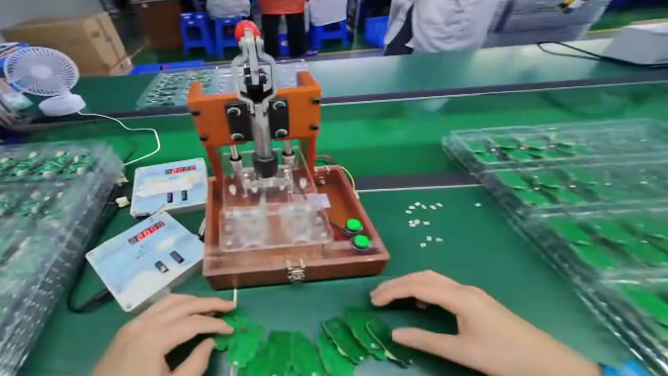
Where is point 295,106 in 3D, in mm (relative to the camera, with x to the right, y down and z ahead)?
(-33, -99, 274)

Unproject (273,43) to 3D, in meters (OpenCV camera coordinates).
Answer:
(-0.600, -2.053, 2.962)

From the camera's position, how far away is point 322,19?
283.5cm

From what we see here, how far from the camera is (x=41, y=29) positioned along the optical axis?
1176 millimetres

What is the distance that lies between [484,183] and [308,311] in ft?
1.113

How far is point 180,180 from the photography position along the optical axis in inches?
18.16

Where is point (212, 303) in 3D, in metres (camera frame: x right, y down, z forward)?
(-0.126, 0.156, 0.337)

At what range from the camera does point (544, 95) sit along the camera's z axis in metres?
1.384

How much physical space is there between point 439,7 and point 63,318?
173.0 centimetres

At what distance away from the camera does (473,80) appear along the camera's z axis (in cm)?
147.5

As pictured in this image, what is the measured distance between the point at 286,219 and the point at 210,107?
0.196m

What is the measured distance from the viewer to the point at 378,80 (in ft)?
6.315

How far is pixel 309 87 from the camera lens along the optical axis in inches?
10.50

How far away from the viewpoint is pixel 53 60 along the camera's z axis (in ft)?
1.792

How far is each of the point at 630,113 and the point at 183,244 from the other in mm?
1494

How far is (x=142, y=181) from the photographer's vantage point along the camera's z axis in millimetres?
446
